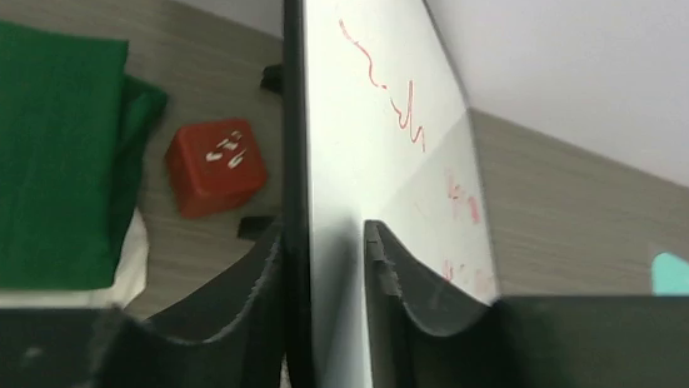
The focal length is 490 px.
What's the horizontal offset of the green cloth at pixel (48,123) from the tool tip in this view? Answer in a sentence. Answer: Compared with the fingertips, the green cloth sits off to the side by 187 mm to the left.
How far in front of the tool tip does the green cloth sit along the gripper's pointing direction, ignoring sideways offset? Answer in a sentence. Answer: Moving straight along its axis, the tool tip reaches the level of the green cloth after 145 mm.
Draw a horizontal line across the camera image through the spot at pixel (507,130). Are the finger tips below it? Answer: Yes.
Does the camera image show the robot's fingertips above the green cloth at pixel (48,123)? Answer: No.
